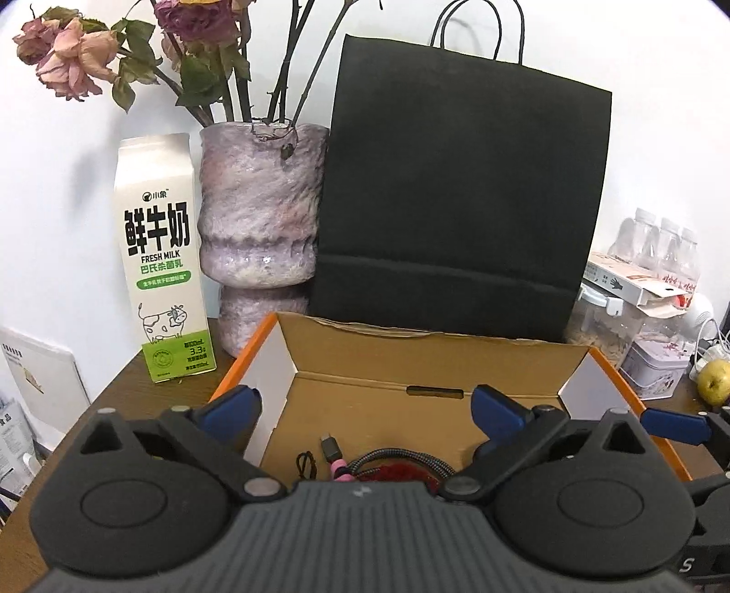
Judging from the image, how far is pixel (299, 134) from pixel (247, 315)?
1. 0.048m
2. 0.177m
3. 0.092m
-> 2.
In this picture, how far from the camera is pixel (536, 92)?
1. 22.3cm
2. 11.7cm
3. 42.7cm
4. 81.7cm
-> 1.
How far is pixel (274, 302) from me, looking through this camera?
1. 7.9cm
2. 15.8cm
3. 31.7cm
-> 3.
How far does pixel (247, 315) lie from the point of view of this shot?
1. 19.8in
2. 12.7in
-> 2.
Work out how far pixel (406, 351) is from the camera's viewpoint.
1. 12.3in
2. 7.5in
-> 1.
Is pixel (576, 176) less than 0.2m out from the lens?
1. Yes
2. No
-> 2.
